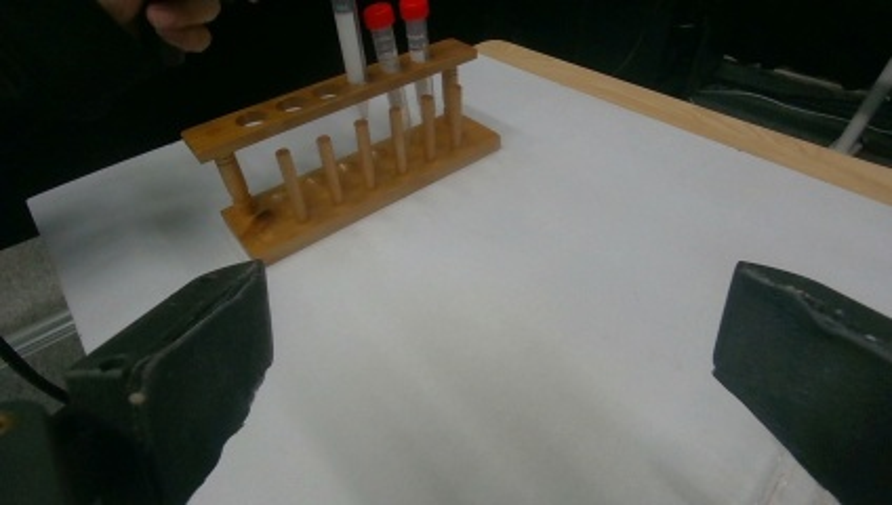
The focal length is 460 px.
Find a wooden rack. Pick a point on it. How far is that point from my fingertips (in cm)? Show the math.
Where the fingertips would meet: at (481, 278), depth: about 11.2 cm
Wooden rack: at (280, 217), depth: about 34.8 cm
Forward = object depth - fingertip depth = 34.8 - 11.2 = 23.6 cm
Right of the fingertips: about -13.4 cm
Down from the fingertips: about -3.3 cm
Total distance = sqrt(forward^2 + right^2 + down^2) = sqrt(23.6^2 + (-13.4)^2 + (-3.3)^2) = 27.3 cm
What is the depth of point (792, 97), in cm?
171.0
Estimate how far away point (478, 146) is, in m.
0.410
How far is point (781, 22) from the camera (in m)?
1.745
